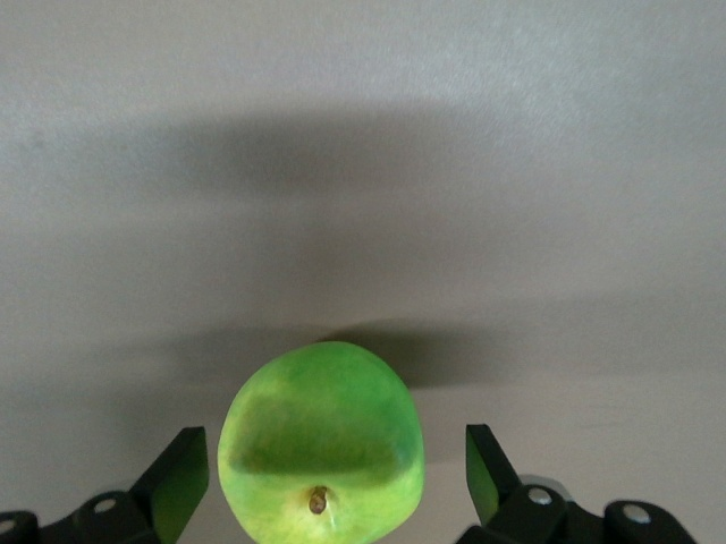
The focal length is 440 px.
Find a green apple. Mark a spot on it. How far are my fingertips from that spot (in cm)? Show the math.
Where the fingertips would meet: pixel (336, 433), depth ≈ 16.4 cm
Green apple: pixel (321, 452), depth ≈ 14.9 cm
Forward = object depth - fingertip depth = 14.9 - 16.4 = -1.5 cm
Right of the fingertips ≈ -0.4 cm
Down from the fingertips ≈ 0.1 cm
Straight-line distance = √(forward² + right² + down²) = √((-1.5)² + (-0.4)² + 0.1²) = 1.6 cm
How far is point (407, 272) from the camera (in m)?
0.194
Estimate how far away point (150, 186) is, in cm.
18.8
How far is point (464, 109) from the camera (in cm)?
17.0
